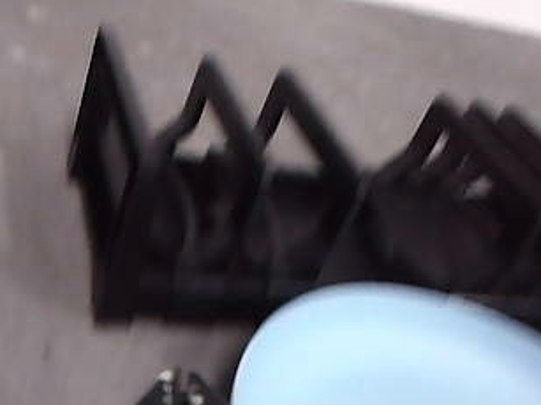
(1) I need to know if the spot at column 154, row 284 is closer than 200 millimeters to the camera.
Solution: No.
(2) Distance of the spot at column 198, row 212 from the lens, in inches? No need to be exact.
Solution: About 15 inches.
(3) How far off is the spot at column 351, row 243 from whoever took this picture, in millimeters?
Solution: About 443 millimeters.
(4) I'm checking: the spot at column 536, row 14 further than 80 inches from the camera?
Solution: No.
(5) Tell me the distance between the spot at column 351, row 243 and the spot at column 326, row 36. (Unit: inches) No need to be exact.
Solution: About 13 inches.
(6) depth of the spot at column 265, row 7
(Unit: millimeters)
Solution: About 746 millimeters.
